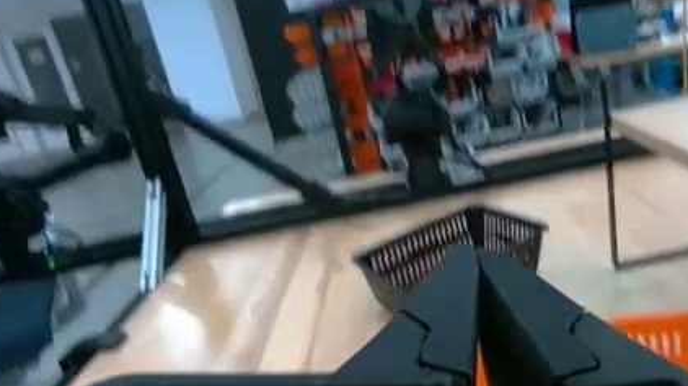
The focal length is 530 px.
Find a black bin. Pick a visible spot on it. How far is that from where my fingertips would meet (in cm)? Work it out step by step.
Where the fingertips would meet: at (473, 265), depth ≈ 10.9 cm
Black bin: at (398, 263), depth ≈ 52.3 cm
Forward = object depth - fingertip depth = 52.3 - 10.9 = 41.4 cm
Right of the fingertips ≈ -3.4 cm
Down from the fingertips ≈ 6.8 cm
Straight-line distance = sqrt(forward^2 + right^2 + down^2) = sqrt(41.4^2 + (-3.4)^2 + 6.8^2) = 42.1 cm
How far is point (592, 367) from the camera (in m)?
0.06
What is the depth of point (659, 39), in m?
2.31
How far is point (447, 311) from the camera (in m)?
0.07
